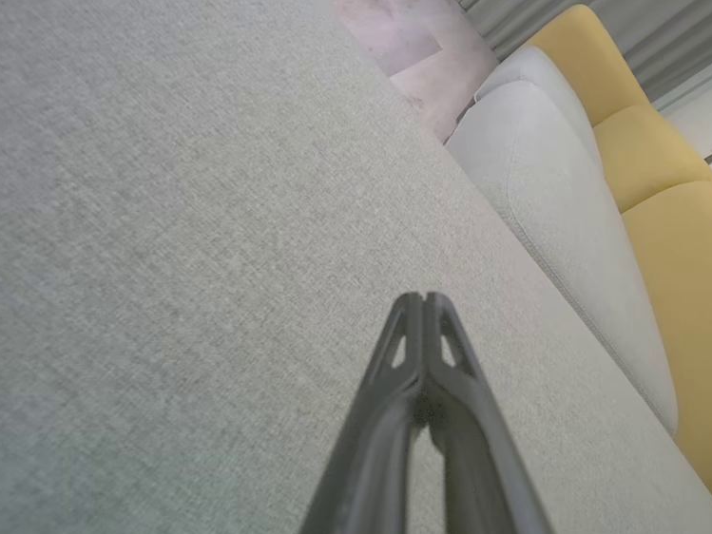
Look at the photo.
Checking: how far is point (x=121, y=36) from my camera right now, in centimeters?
19.5cm.

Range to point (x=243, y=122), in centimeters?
21.8cm.

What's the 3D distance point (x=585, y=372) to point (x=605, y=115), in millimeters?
2550mm.

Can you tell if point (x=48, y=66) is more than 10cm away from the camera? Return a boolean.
True

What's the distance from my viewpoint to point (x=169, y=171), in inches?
7.0in.

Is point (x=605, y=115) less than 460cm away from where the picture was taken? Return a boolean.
True

